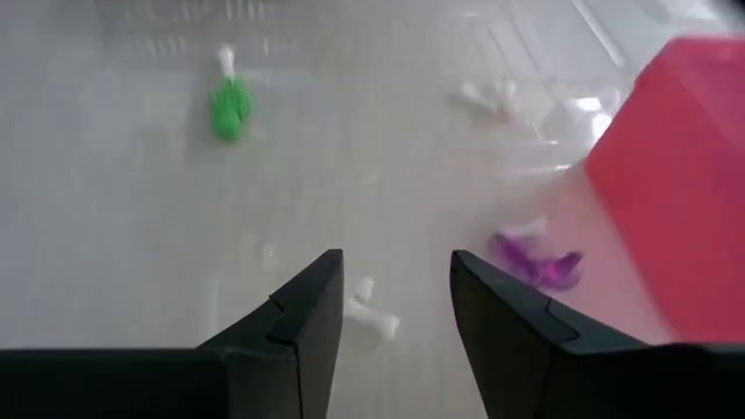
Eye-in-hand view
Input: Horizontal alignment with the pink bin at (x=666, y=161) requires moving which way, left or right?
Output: right
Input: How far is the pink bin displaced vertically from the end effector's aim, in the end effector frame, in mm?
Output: 20 millimetres up
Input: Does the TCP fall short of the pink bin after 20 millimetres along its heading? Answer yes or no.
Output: yes
